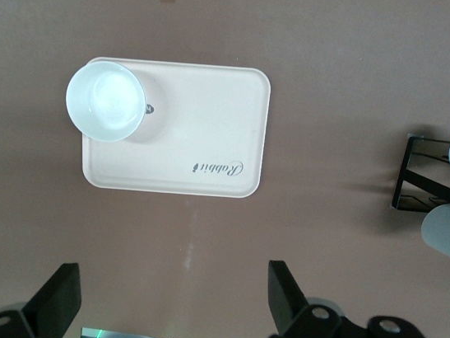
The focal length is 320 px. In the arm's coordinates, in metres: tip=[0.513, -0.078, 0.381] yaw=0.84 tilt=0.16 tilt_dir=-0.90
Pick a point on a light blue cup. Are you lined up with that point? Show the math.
Light blue cup: pixel (104, 96)
Where the gripper would land: (195, 128)
Error right in the picture ≈ -0.144 m
Error up in the picture ≈ 0.059 m
Picture right, in the arm's axes = (cos(yaw), sin(yaw)) = (cos(0.84), sin(0.84)) = (0.667, 0.745)
Picture up, in the arm's axes = (-sin(yaw), cos(yaw)) = (-0.745, 0.667)
Move = error right · picture right + error up · picture up = -0.144 · (0.667, 0.745) + 0.059 · (-0.745, 0.667) = (-0.140, -0.068) m
New position = tip + move = (0.513, -0.078) + (-0.140, -0.068) = (0.373, -0.146) m
Length of the move = √((-0.140)² + (-0.068)²) = 0.156 m
Lined up (within 0.02 m)? 0.156 ≥ 0.02, so no
